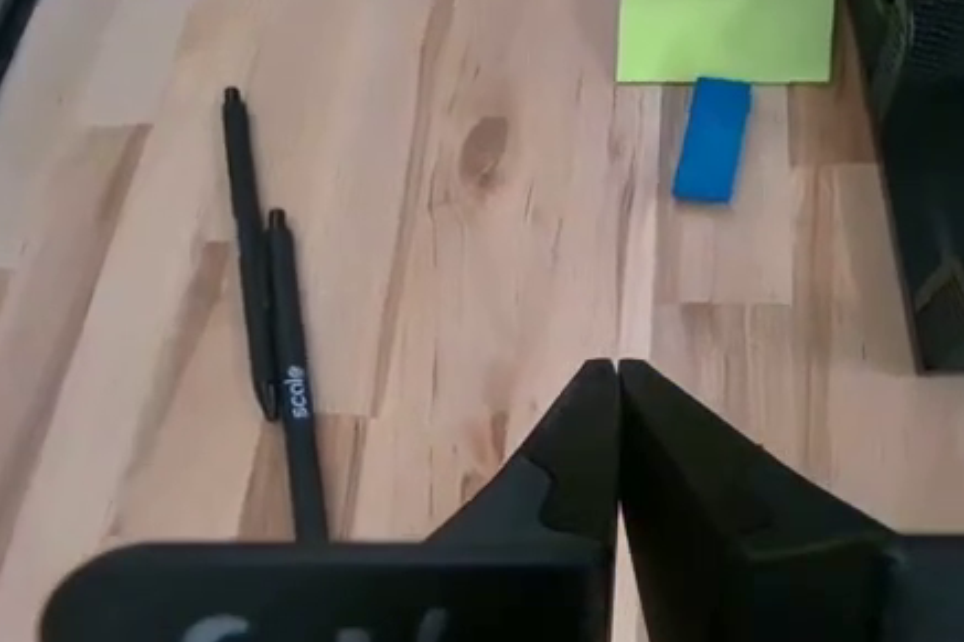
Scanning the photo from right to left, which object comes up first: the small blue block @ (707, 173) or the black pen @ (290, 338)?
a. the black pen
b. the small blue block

b.

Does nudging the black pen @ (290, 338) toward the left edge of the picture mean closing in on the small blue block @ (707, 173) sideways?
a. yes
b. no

b.

